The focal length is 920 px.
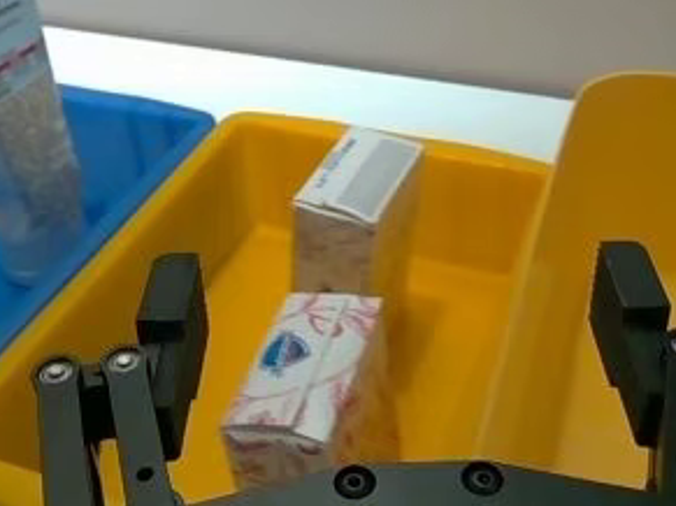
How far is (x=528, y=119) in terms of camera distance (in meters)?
0.588

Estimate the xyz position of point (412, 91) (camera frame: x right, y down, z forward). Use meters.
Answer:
(0.051, -0.110, 0.614)

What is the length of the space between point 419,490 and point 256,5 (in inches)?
22.04

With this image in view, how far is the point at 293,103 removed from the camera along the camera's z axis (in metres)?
0.608

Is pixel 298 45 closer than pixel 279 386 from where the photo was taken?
No

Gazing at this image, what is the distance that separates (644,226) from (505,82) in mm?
200

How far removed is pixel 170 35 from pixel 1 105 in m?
0.310

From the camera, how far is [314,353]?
0.956 ft

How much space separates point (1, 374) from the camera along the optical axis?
335 mm

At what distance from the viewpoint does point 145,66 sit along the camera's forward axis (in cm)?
65.7

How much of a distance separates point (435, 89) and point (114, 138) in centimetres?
22.8

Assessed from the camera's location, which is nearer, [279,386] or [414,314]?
[279,386]

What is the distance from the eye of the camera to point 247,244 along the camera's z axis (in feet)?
1.622

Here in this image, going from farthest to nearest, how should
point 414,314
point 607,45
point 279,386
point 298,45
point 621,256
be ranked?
point 298,45 > point 607,45 > point 414,314 > point 279,386 > point 621,256

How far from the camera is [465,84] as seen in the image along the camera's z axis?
619 millimetres

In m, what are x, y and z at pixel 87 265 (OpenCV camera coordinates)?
(-0.103, 0.005, 0.382)

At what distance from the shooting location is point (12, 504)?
0.302m

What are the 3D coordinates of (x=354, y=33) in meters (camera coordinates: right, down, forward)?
(0.011, -0.152, 0.621)

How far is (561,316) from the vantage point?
16.14 inches

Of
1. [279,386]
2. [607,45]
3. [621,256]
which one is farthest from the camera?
[607,45]

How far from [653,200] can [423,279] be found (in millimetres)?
119

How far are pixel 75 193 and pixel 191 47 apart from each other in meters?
0.269
